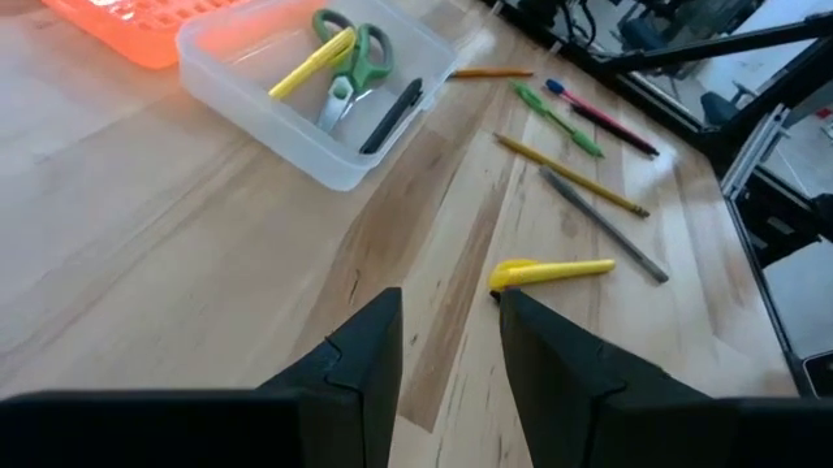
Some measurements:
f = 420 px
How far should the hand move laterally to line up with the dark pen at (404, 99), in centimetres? left 2.3 cm
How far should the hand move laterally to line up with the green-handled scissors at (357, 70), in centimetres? left 6.1 cm
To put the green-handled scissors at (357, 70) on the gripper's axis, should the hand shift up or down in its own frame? up
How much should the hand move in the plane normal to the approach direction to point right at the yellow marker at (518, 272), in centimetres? right 5.6 cm; down 6.3 cm
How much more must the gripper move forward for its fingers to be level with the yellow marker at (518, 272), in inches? roughly 6.4 in
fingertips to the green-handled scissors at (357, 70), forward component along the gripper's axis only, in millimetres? roughly 266 mm
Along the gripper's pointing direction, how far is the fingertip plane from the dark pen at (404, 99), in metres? roughly 0.271 m
